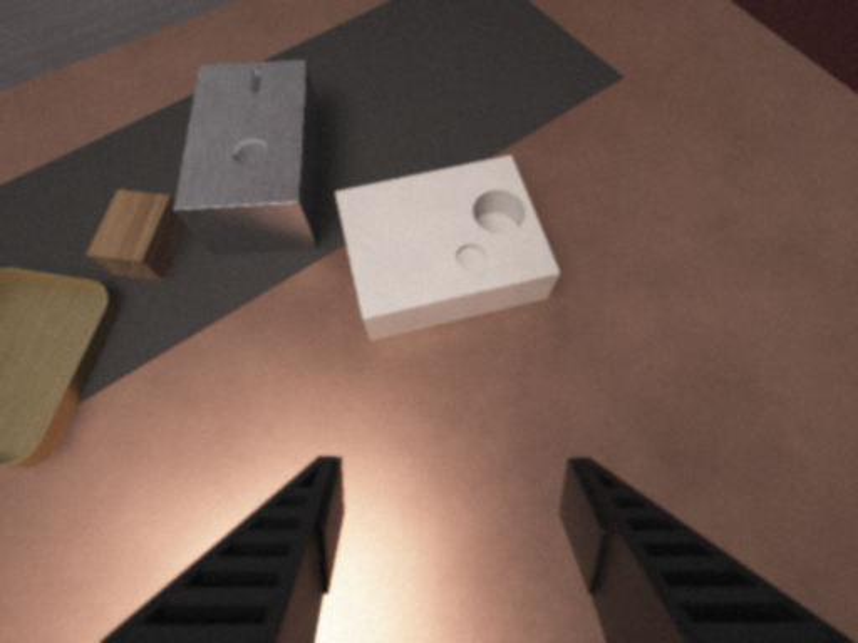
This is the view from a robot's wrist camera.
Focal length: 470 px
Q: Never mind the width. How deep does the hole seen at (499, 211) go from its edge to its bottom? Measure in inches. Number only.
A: 1
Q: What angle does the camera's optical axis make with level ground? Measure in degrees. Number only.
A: 67
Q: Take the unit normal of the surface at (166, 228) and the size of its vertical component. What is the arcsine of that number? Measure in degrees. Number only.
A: 1
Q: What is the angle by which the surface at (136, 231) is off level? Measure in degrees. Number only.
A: 0
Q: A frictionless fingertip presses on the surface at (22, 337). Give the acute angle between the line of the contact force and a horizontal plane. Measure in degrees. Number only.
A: 90
